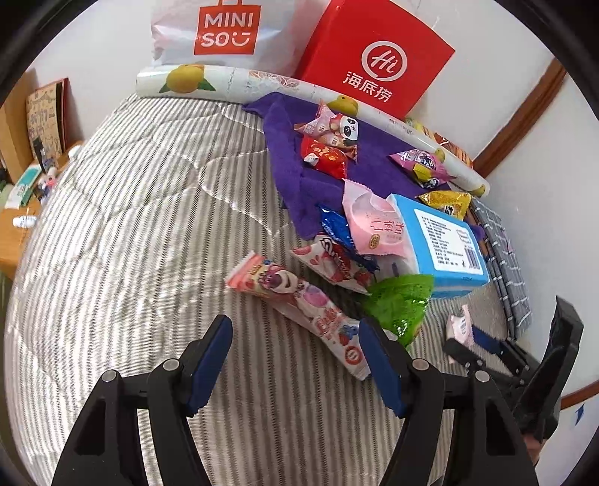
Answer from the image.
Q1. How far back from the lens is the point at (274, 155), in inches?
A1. ~7.5 in.

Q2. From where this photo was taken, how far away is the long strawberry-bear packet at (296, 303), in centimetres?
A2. ~15.0 cm.

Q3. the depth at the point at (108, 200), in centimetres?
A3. ~15.1 cm.

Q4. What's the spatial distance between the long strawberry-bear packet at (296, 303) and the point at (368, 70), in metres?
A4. ~0.400 m.

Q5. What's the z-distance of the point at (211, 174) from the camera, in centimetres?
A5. ~20.7 cm.

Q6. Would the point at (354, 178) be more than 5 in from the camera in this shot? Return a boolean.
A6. True

